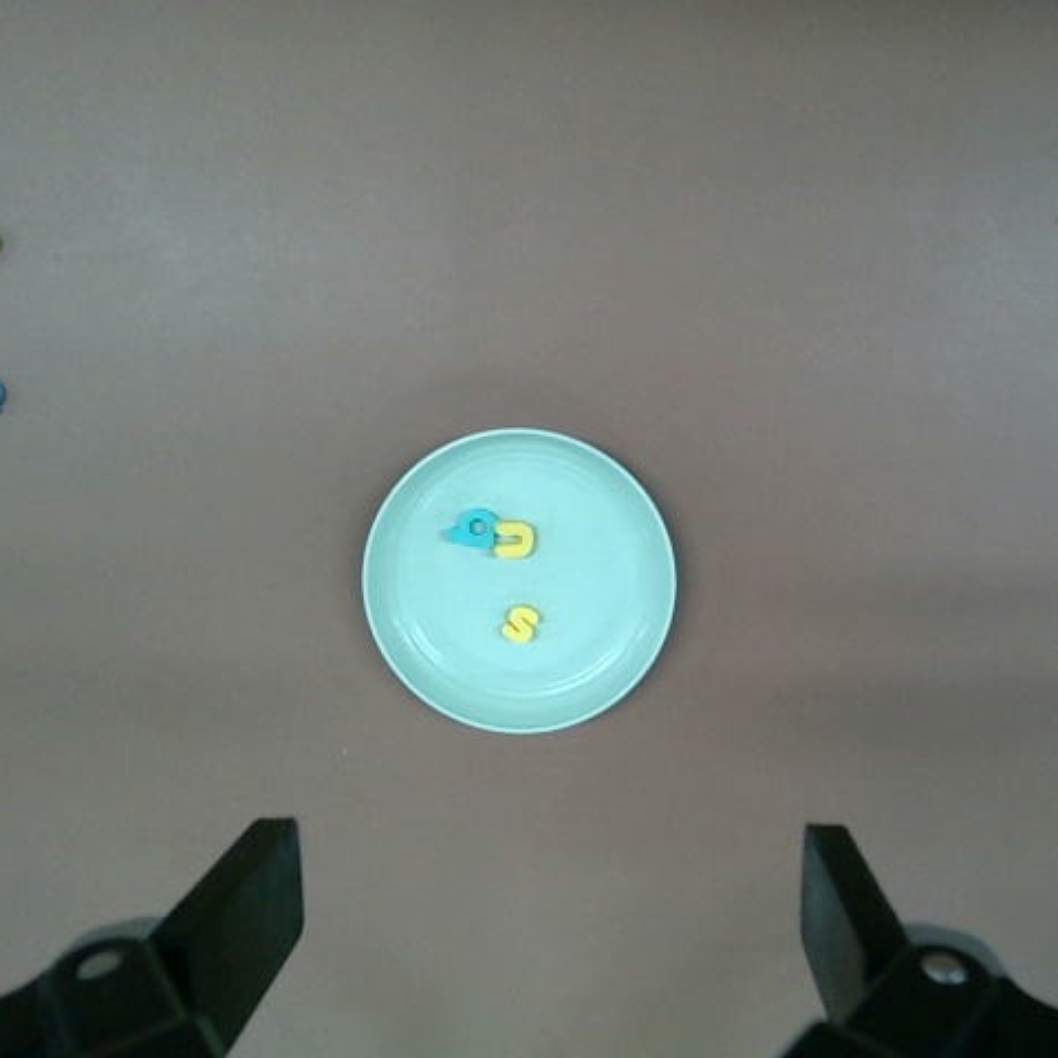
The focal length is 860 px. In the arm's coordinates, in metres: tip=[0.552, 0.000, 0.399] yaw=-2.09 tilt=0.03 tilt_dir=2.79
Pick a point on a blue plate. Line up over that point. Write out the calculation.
Blue plate: pixel (598, 571)
Where the gripper would land: (590, 534)
Gap right in the image ~ 0.005 m
Gap up in the image ~ -0.025 m
Image right, in the arm's axes = (cos(yaw), sin(yaw)) = (cos(-2.09), sin(-2.09)) = (-0.496, -0.868)
Image up, in the arm's axes = (-sin(yaw), cos(yaw)) = (0.868, -0.496)
Move = gap right * image right + gap up * image up = 0.005 * (-0.496, -0.868) + (-0.025) * (0.868, -0.496) = (-0.024, 0.008) m
Goal = tip + move = (0.552, 0.000) + (-0.024, 0.008) = (0.528, 0.008) m
Distance to move = sqrt((-0.024)**2 + 0.008**2) = 0.025 m
Lined up before moving (within 0.02 m)? 0.025 >= 0.02, so no
